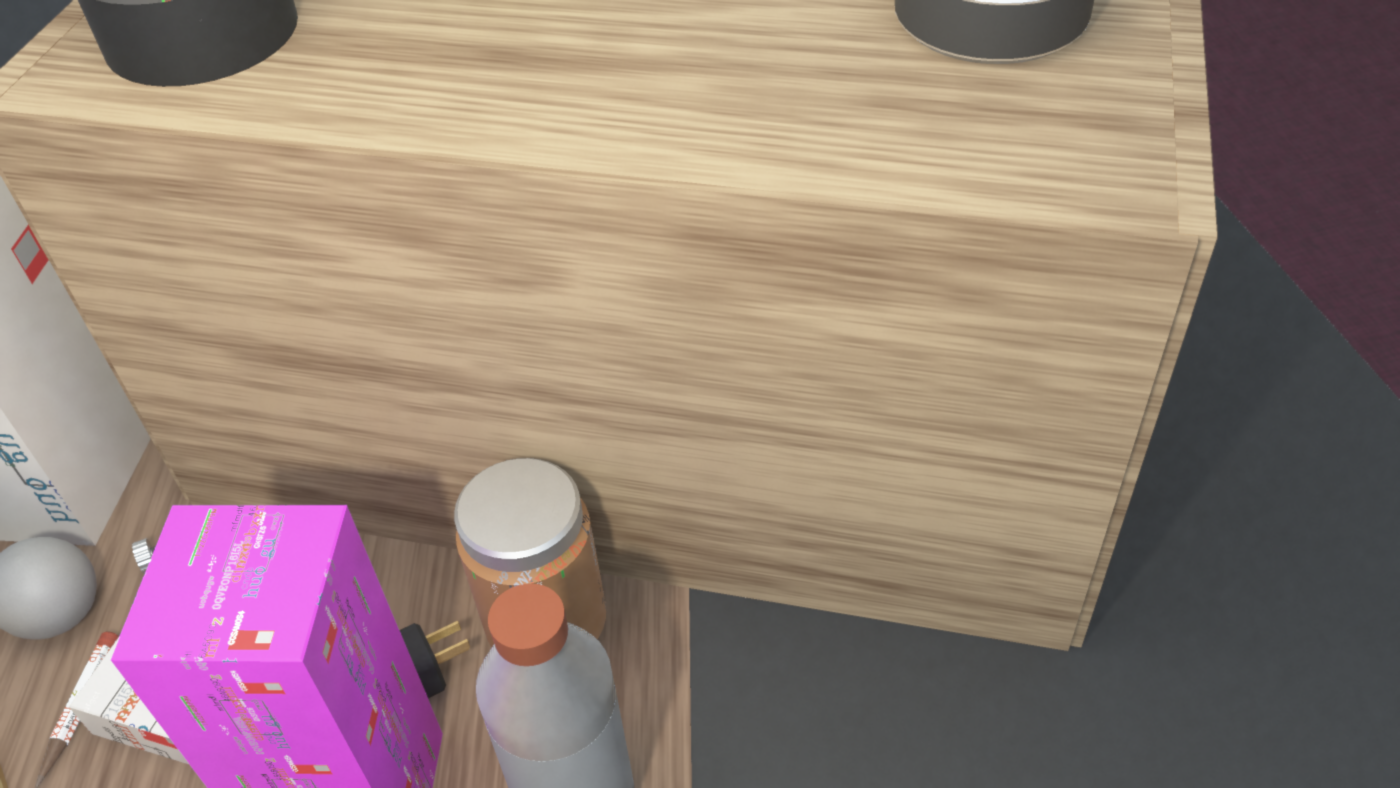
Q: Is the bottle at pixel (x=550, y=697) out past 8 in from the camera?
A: Yes.
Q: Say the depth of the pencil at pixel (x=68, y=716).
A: 25.4 in.
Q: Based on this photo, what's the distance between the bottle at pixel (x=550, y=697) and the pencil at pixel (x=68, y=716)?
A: 12.0 in.
